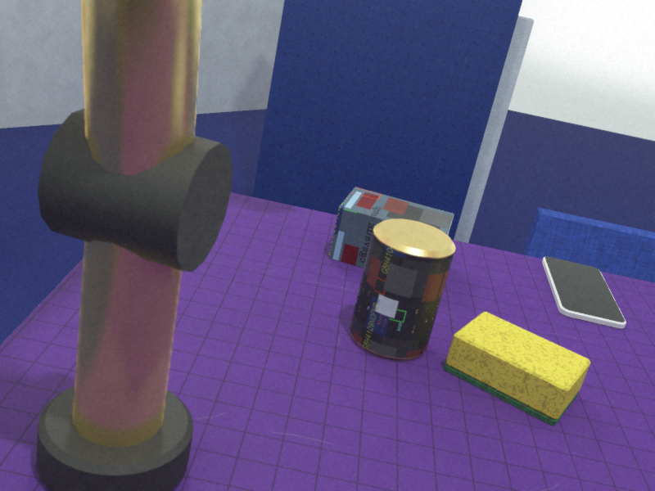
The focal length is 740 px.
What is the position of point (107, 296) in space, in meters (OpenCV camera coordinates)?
(-0.120, 0.028, 0.404)

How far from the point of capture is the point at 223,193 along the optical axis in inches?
16.65

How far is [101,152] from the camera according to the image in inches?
14.58

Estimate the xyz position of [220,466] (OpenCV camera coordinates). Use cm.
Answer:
(-7.2, 14.9, 49.8)

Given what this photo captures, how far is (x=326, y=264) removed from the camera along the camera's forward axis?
81.9 centimetres

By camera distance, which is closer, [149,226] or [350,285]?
[149,226]

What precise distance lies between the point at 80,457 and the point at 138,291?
11.0 cm

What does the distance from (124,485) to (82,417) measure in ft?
0.156

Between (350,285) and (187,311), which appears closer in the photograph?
(187,311)

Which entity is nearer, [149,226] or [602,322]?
[149,226]

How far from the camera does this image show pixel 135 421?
44.3 centimetres

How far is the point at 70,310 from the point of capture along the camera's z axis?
636 mm

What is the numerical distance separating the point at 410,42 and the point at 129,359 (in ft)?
6.413

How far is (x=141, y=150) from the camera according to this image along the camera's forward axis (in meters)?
0.365

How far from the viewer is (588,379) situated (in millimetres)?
701

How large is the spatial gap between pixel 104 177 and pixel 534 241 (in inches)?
73.41

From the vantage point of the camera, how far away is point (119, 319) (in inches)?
16.13
